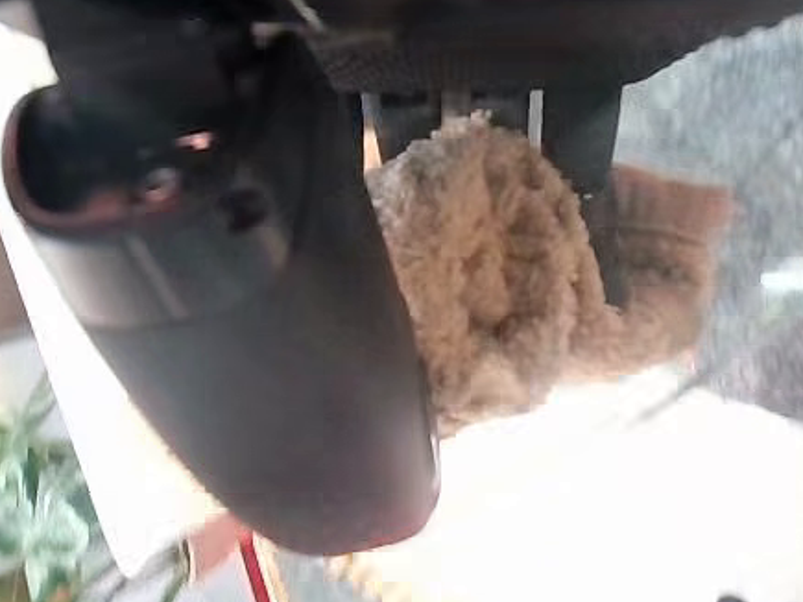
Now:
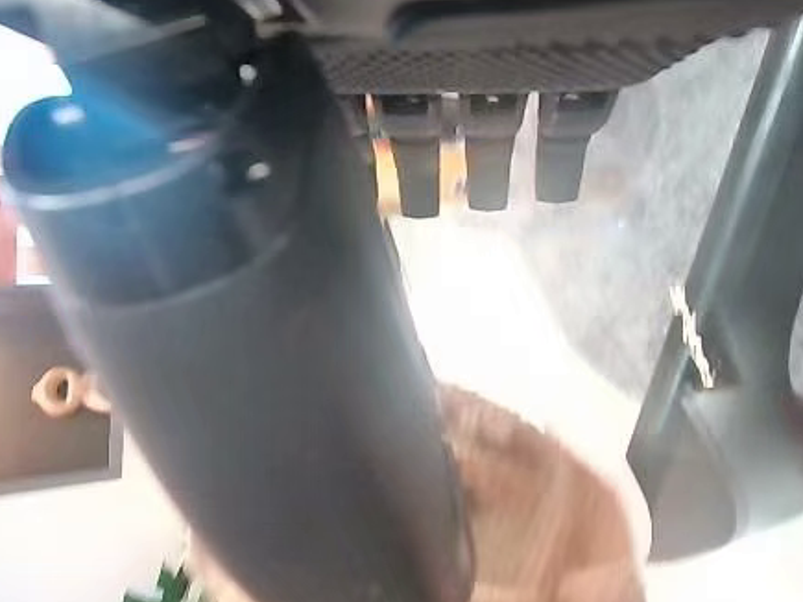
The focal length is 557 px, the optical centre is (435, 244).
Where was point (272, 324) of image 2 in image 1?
moved
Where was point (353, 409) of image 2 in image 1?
moved
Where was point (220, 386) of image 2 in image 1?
moved
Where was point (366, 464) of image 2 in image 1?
moved
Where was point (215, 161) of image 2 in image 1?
moved
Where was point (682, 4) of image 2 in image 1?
on the gripper
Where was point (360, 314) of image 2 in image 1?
moved
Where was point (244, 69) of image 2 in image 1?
on the gripper
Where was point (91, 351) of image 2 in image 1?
on the gripper
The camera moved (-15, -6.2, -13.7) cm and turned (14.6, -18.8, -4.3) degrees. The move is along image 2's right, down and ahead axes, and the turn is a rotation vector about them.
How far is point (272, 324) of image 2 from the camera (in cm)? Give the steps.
Same point in image 1: it moved, so can't triangulate
Depth: about 6.3 cm
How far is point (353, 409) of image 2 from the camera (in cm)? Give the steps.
Same point in image 1: it moved, so can't triangulate
Depth: about 7.7 cm
